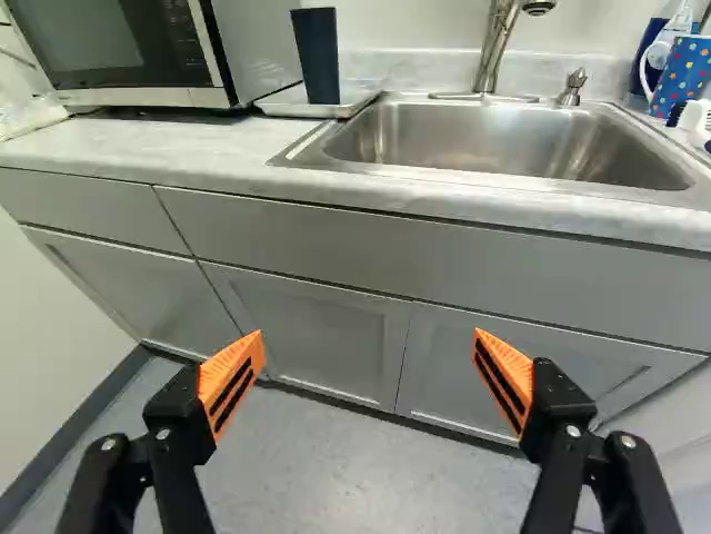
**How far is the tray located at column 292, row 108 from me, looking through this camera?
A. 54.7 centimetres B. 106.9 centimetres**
A. 54.7 centimetres

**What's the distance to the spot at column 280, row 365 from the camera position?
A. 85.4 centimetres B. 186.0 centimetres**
A. 85.4 centimetres

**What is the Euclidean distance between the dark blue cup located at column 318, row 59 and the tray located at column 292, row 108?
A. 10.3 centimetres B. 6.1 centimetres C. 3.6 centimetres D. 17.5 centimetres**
A. 10.3 centimetres

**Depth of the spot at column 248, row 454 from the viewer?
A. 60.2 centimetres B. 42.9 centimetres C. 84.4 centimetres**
C. 84.4 centimetres

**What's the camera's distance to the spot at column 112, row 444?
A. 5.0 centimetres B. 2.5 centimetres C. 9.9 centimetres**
C. 9.9 centimetres

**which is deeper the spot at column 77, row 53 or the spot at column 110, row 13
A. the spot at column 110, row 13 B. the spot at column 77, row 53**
B. the spot at column 77, row 53

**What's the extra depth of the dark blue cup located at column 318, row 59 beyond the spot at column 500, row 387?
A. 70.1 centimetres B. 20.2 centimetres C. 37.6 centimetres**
C. 37.6 centimetres

